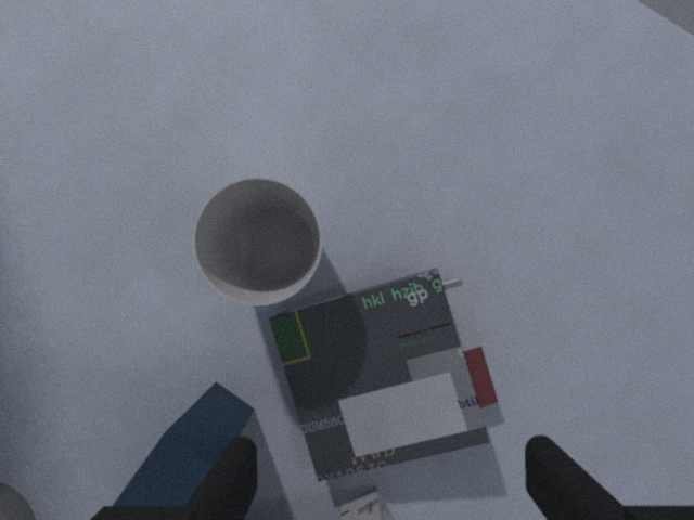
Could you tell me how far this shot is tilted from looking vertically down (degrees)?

1°

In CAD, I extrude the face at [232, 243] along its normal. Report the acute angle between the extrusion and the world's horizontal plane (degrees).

8°

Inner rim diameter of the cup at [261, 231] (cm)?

6 centimetres

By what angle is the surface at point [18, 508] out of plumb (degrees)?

0°

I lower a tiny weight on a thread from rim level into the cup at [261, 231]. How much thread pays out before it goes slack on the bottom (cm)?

6 centimetres

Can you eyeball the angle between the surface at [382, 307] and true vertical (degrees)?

80°

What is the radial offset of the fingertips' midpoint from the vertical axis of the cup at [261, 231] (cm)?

10 centimetres

